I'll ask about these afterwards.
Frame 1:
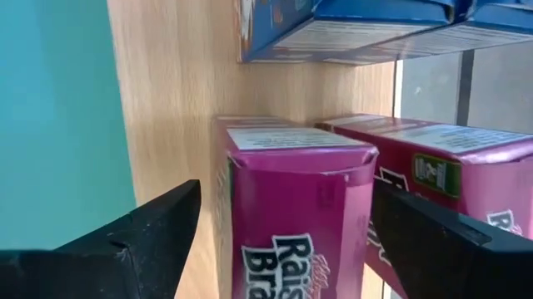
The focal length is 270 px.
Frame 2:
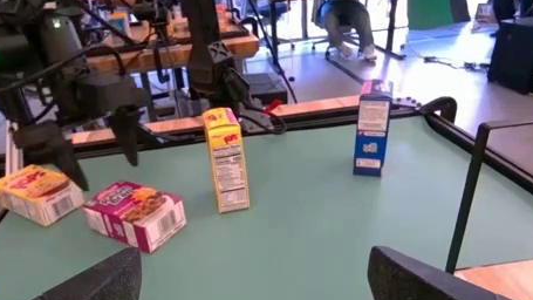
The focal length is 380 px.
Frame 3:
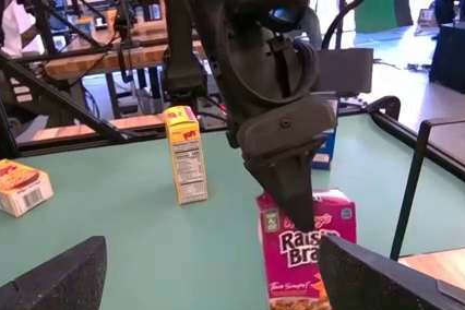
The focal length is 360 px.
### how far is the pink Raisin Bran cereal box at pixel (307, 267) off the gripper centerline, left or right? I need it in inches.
right 3.2

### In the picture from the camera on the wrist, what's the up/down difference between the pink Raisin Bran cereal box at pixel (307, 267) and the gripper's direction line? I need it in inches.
down 3.6

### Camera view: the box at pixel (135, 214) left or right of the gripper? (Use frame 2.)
left

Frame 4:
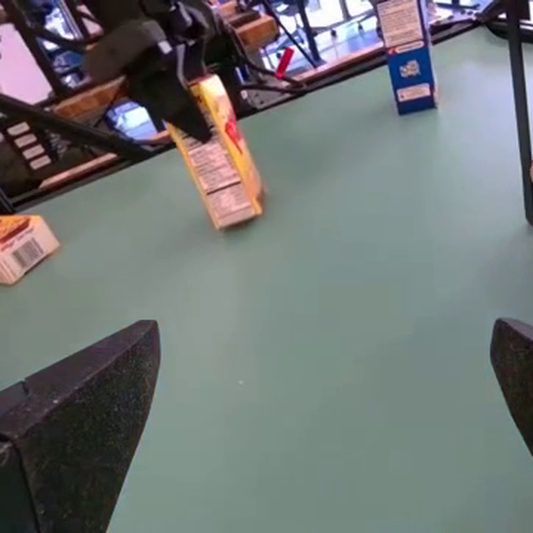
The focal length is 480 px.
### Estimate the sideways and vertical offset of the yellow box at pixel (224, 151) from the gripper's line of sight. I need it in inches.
left 2.6 and up 0.1

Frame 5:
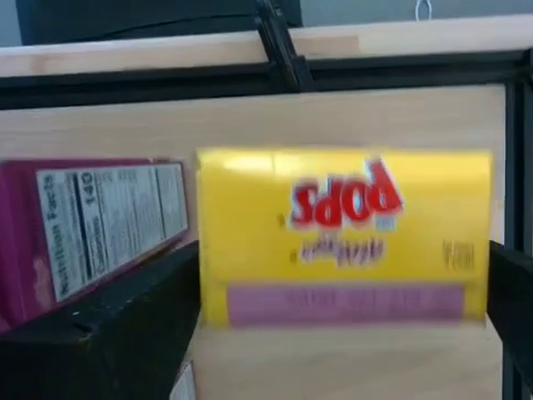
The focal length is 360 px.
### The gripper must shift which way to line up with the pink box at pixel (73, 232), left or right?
left

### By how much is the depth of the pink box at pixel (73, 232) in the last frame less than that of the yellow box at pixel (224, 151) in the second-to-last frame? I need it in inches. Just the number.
11.5

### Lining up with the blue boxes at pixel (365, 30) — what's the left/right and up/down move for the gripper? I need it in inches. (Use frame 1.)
right 0.8 and up 2.4

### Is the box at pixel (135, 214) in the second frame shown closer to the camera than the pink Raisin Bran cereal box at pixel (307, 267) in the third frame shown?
No.

